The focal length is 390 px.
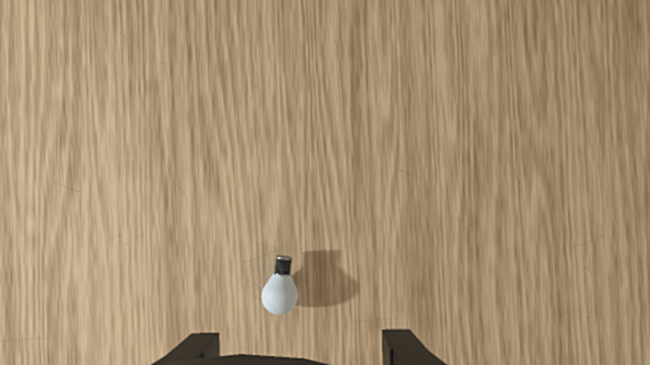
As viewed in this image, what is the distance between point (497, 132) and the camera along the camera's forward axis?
0.945 feet

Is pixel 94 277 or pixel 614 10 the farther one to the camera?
pixel 614 10

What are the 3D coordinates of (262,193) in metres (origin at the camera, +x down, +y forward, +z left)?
(0.008, 0.280, 0.045)

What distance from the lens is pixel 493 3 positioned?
290 millimetres

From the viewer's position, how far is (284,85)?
282mm

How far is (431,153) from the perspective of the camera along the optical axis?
285mm

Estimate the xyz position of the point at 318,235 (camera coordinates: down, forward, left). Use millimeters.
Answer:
(38, 281, 5)

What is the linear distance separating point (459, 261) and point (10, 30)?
1.180 feet

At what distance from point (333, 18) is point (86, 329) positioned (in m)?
0.28

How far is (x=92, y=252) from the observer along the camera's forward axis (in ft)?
0.90

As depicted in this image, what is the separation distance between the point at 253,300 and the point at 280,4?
21.5cm

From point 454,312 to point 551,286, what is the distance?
0.07 meters

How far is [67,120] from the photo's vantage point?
275 mm

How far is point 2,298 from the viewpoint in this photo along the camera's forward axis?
0.27m

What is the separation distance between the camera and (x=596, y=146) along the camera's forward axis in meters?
0.29

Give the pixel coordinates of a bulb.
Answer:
[280,288]
